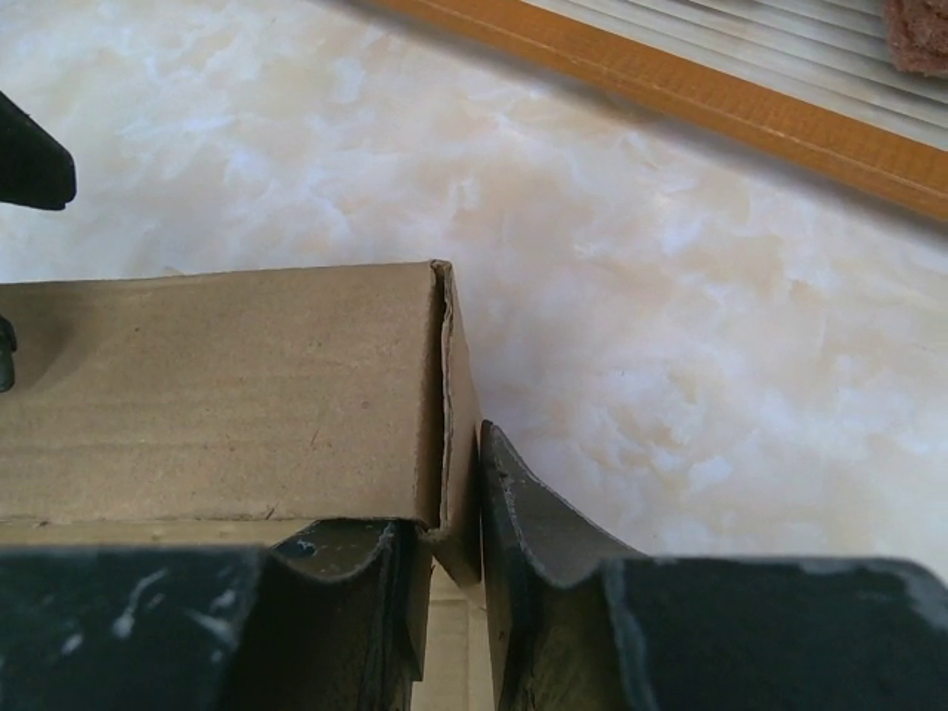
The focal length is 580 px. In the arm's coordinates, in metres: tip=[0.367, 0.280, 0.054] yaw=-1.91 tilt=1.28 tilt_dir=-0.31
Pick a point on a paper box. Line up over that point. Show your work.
Paper box: at (222, 393)
Spot straight below the gripper: (459, 439)
Error right in the image: about -0.034 m
Error up in the image: about -0.007 m, ignoring height (the point only appears above the landing spot because of the viewpoint)
Image right, in the arm's axes = (cos(yaw), sin(yaw)) = (cos(-1.91), sin(-1.91)) = (-0.333, -0.943)
Image up, in the arm's axes = (-sin(yaw), cos(yaw)) = (0.943, -0.333)
Move = error right * image right + error up * image up = -0.034 * (-0.333, -0.943) + (-0.007) * (0.943, -0.333) = (0.005, 0.034) m
Target = tip + move = (0.367, 0.280) + (0.005, 0.034) = (0.372, 0.314) m
Distance to move = sqrt(0.005^2 + 0.034^2) = 0.034 m
Lined up before the move (within 0.02 m)? 0.034 >= 0.02, so no
